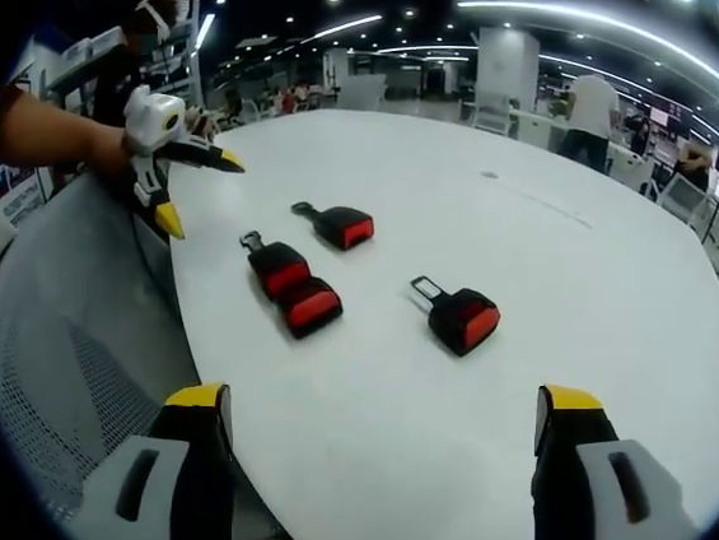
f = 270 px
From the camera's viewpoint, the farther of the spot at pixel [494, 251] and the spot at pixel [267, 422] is the spot at pixel [494, 251].
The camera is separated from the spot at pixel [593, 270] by 30.2 centimetres.
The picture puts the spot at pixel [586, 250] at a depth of 34.7 centimetres.
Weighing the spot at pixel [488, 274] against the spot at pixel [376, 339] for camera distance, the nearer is the spot at pixel [376, 339].
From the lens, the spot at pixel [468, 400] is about 18.0 centimetres away.
